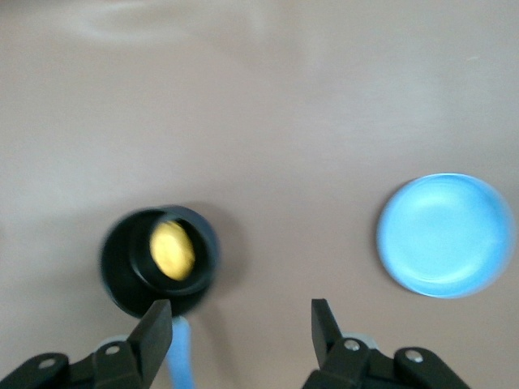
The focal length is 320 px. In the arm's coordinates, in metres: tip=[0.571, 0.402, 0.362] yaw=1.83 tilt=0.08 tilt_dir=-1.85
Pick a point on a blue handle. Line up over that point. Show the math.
Blue handle: at (180, 357)
Spot straight below the gripper: (268, 215)
Gap right in the image ≈ -0.152 m
Gap up in the image ≈ -0.240 m
Image right, in the arm's axes = (cos(yaw), sin(yaw)) = (cos(1.83), sin(1.83)) = (-0.256, 0.967)
Image up, in the arm's axes = (-sin(yaw), cos(yaw)) = (-0.967, -0.256)
Move = gap right · image right + gap up · image up = -0.152 · (-0.256, 0.967) + (-0.240) · (-0.967, -0.256) = (0.271, -0.086) m
New position = tip + move = (0.571, 0.402) + (0.271, -0.086) = (0.842, 0.316) m
Length of the move = √(0.271² + (-0.086)²) = 0.284 m
Lined up already (within 0.02 m)? 0.284 ≥ 0.02, so no
